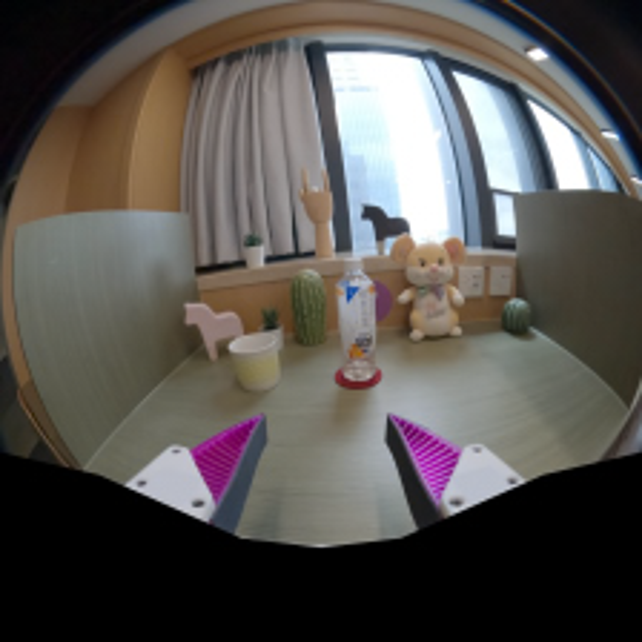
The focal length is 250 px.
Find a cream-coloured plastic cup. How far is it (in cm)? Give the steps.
Pixel: (256, 356)
Opposite edges: (232, 366), (278, 358)
Size in the image = √((278 - 232)² + (366 - 358)²) = 47 px
Real size ≈ 8.4 cm
Depth = focal length × real size / size in the image = 250 × 8.4 / 47 = 44.7 cm
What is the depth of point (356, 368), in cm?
43.2
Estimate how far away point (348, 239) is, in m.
1.096
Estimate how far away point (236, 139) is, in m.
0.785
